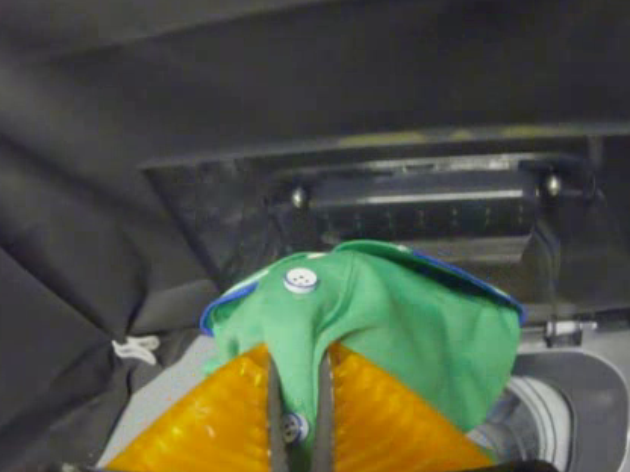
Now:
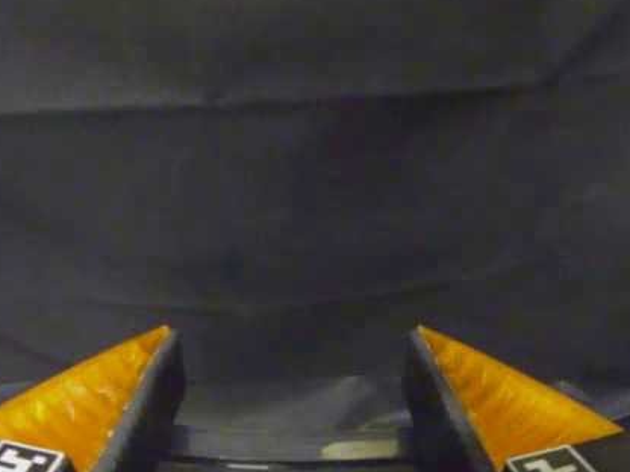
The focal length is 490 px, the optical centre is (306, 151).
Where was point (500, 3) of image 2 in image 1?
out of view
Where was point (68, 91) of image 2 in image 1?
[254, 0]
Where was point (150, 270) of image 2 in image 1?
[331, 139]
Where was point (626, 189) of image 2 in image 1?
out of view
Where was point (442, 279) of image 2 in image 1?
[570, 135]
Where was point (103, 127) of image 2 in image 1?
[286, 24]
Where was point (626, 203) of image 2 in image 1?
out of view
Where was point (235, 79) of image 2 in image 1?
out of view
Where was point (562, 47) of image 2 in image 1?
out of view
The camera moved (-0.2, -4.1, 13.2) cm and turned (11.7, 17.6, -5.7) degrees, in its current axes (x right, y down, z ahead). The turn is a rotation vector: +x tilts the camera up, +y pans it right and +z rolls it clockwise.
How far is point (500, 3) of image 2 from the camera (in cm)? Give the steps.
Match in image 1: out of view, so can't triangulate
Estimated depth ≈ 37.0 cm
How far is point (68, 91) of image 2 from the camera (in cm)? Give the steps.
Match in image 1: (254, 0)
Lens distortion: too large to triangulate
Estimated depth ≈ 37.6 cm
